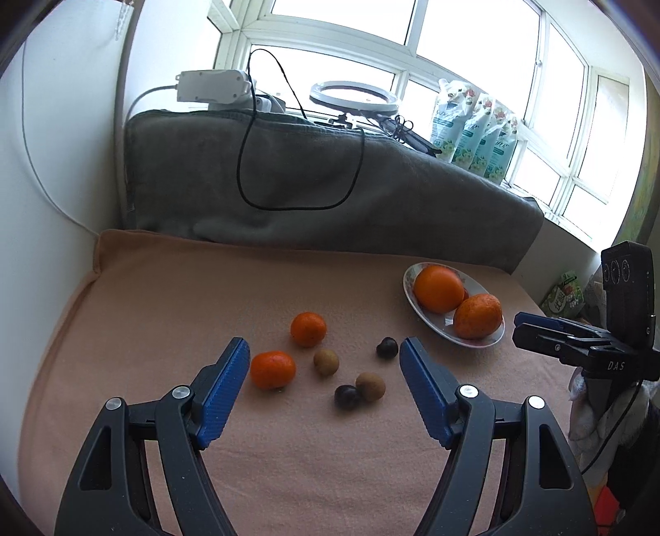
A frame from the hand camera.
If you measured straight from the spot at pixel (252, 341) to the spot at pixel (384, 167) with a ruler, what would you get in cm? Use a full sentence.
The spot at pixel (252, 341) and the spot at pixel (384, 167) are 27.9 centimetres apart.

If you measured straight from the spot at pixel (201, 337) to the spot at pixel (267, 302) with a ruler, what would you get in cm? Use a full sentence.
The spot at pixel (201, 337) and the spot at pixel (267, 302) are 9.1 centimetres apart.

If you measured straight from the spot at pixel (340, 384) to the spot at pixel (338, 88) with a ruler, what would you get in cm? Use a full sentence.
The spot at pixel (340, 384) and the spot at pixel (338, 88) are 76.4 centimetres apart.

